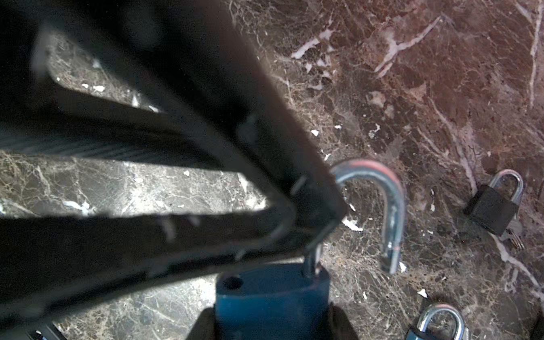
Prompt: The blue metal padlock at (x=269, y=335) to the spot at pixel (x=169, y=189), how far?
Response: 7.0 inches

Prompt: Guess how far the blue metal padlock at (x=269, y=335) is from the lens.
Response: 3.2 inches

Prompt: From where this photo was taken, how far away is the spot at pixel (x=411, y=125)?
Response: 9.3 inches

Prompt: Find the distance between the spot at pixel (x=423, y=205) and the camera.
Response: 9.4 inches

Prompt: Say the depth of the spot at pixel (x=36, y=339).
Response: 9.3 inches

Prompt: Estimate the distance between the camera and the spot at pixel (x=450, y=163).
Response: 9.3 inches

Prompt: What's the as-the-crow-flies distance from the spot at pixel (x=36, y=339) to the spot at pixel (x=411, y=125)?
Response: 14.6 inches

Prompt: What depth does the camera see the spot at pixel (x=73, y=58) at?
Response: 8.9 inches

